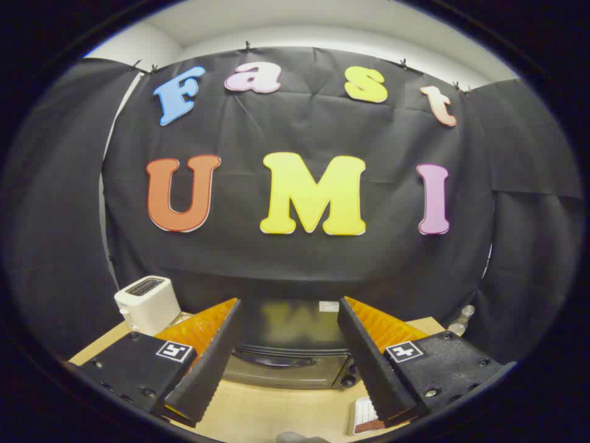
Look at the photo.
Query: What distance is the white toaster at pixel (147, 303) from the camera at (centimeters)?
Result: The camera is 39.0 cm from the white toaster at pixel (147, 303).
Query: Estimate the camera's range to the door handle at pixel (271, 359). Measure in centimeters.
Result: Its depth is about 24.0 cm.
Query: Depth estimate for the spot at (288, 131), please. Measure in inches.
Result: Maybe 24.9 in.
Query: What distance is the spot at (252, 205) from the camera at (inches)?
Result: It's 24.8 in away.
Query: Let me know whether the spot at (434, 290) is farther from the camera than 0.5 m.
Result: yep
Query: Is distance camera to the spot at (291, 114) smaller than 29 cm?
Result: nope
